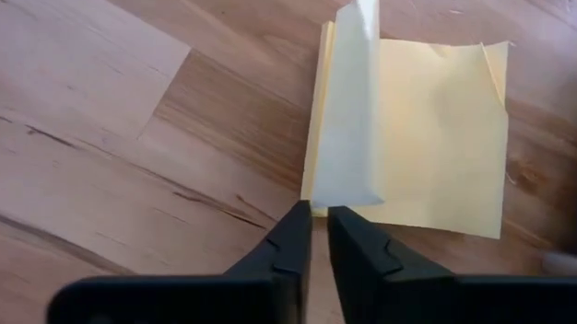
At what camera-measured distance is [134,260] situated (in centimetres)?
11.2

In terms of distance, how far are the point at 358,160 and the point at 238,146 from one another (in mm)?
46

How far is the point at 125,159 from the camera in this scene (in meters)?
0.11

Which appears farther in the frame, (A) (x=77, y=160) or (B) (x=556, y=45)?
(B) (x=556, y=45)

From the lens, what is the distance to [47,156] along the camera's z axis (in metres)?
0.11

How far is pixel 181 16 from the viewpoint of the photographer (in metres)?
0.12

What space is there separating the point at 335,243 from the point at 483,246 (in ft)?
0.25

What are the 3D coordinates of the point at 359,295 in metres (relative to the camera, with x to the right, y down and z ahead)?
(0.017, 0.033, 0.073)

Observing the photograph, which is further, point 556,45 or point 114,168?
point 556,45

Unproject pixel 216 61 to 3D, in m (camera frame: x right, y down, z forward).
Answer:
(-0.029, -0.040, 0.120)

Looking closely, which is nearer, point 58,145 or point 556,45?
point 58,145

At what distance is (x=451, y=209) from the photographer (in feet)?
0.39

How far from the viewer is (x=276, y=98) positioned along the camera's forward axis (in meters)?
0.12

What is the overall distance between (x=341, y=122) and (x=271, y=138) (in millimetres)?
28

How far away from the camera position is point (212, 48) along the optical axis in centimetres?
12.0

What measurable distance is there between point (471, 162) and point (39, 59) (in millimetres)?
173

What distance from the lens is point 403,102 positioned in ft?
0.40

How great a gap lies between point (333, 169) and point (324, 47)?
5.0 centimetres

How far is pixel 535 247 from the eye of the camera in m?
0.13

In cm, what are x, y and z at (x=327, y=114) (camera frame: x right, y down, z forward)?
(1.5, -1.8, 11.3)
